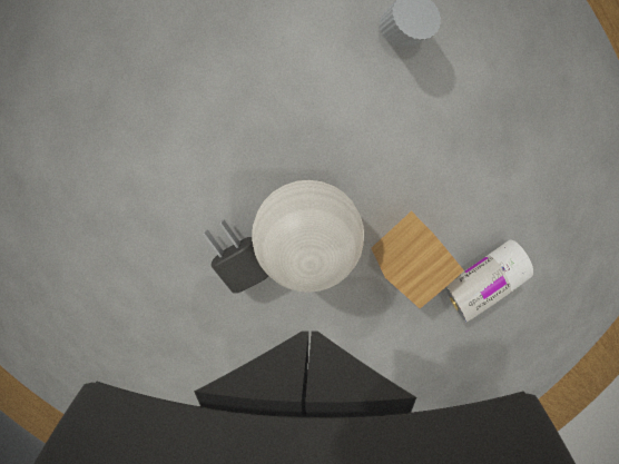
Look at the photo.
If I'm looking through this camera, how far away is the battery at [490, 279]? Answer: About 17.1 cm.
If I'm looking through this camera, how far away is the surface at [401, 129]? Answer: About 15.8 cm.
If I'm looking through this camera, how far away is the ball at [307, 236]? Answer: About 12.3 cm.
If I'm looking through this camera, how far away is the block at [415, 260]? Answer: About 15.3 cm.
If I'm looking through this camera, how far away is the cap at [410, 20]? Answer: About 11.1 cm.
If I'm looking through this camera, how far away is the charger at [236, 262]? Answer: About 16.8 cm.
